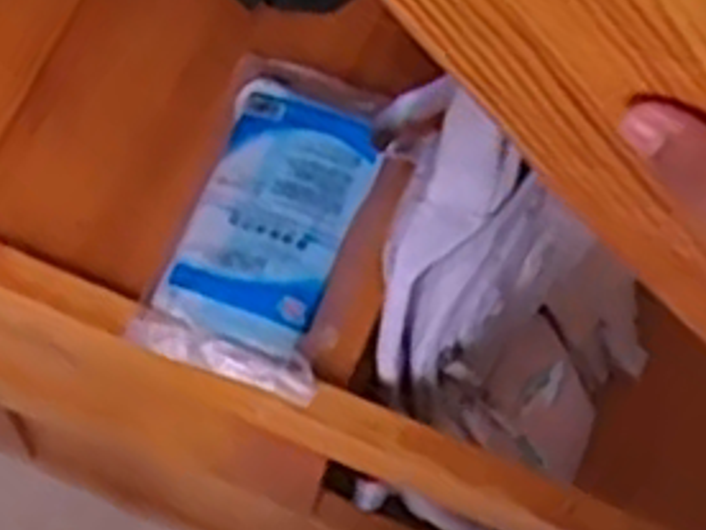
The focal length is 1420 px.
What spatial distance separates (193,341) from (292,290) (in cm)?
7.3

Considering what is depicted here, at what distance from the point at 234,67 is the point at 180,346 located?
21.1 cm

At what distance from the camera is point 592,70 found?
43.3 cm

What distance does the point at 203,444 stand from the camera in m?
1.102

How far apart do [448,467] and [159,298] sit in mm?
215

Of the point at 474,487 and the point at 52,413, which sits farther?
the point at 52,413

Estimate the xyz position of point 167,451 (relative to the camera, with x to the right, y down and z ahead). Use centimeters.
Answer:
(-15.6, 15.7, 118.6)

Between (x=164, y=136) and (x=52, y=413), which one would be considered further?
(x=52, y=413)

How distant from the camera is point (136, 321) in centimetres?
90.7

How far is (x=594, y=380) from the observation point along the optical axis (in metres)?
1.132

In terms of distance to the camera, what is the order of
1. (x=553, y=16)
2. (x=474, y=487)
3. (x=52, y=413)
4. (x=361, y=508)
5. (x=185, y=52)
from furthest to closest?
(x=52, y=413), (x=361, y=508), (x=185, y=52), (x=474, y=487), (x=553, y=16)

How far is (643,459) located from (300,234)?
37.6 centimetres

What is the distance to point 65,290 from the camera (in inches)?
35.90

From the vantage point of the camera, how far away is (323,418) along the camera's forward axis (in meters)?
0.901

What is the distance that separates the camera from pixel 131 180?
3.143 ft

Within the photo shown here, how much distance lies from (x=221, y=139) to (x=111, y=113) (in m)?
0.080

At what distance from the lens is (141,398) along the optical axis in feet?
3.479

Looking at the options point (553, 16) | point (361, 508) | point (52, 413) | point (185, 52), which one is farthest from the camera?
point (52, 413)

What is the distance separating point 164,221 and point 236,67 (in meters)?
0.127

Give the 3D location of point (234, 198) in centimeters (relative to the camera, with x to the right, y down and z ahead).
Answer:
(-8.0, -4.4, 95.3)

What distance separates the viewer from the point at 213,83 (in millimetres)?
992

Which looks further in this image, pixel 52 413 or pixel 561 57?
pixel 52 413

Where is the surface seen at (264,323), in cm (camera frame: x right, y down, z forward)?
(-5.7, 3.8, 91.1)
